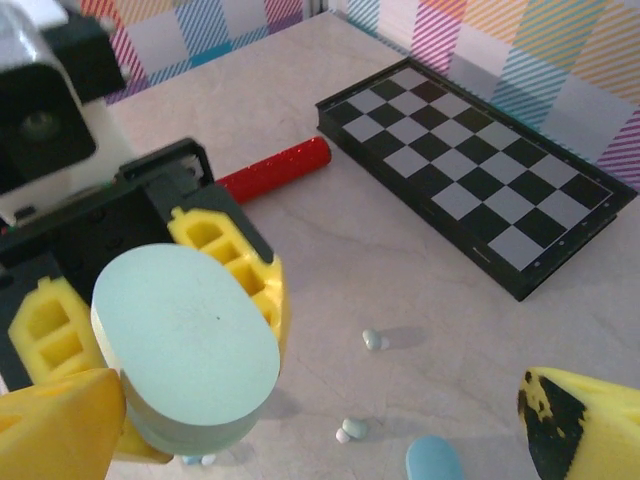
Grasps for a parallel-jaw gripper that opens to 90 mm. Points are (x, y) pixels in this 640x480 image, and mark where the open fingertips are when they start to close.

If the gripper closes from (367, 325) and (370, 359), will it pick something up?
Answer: Yes

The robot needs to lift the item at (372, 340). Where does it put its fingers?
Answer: [[372, 323], [377, 360]]

